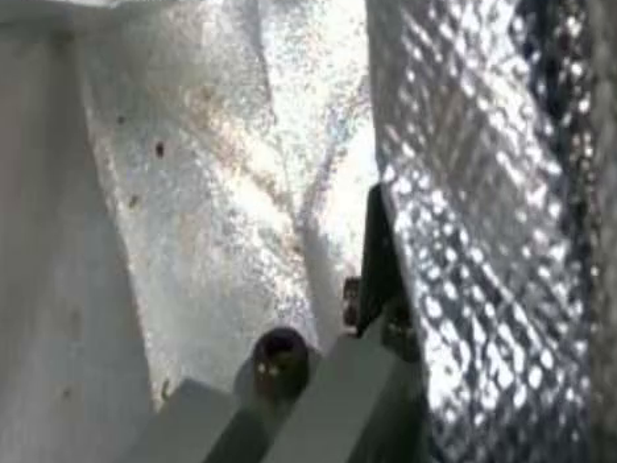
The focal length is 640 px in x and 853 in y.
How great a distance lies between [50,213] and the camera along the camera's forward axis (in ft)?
0.90

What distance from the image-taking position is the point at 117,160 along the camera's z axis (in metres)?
0.29

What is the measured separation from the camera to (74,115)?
282mm

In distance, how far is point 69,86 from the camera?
0.922 feet
